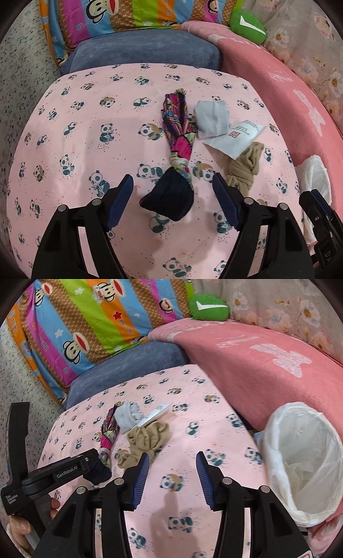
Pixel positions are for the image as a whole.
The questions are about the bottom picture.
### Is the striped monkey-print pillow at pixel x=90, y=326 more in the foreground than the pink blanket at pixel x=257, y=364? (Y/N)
N

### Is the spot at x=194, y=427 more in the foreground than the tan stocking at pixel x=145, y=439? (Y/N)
N

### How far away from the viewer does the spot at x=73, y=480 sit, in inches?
Close to 8.8 in.

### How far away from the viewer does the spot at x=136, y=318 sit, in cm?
70.6 cm from the camera.

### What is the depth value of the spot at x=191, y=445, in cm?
Its depth is about 22.8 cm.

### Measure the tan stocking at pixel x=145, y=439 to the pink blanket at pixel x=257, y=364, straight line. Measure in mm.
364 mm

